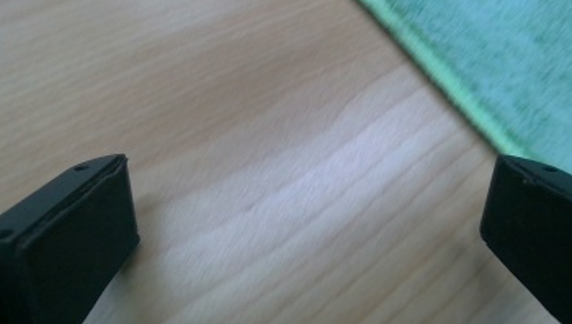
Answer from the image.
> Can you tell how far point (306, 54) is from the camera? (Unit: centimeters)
approximately 12.7 centimeters
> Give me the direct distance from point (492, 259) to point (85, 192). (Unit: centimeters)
approximately 10.5 centimeters
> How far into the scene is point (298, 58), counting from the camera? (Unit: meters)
approximately 0.126 meters
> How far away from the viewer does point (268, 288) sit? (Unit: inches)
approximately 3.7 inches
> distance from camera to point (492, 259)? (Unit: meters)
approximately 0.100 meters
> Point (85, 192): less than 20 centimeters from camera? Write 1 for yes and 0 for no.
1
